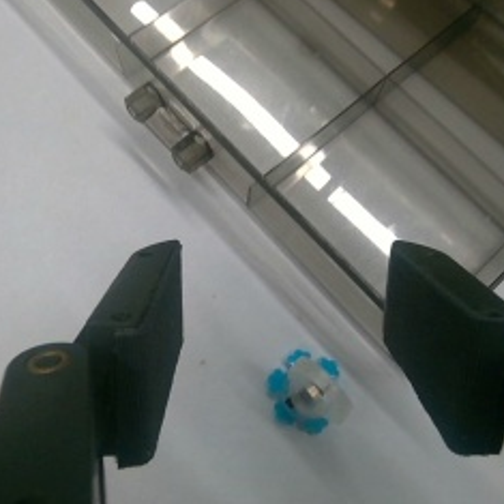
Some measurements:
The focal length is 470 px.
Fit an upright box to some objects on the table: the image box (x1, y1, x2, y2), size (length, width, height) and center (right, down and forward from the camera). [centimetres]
- blue and white object: [266, 350, 352, 435]; [2.5, 2.4, 1.7]; [1.7, 4.3, 14.4] cm

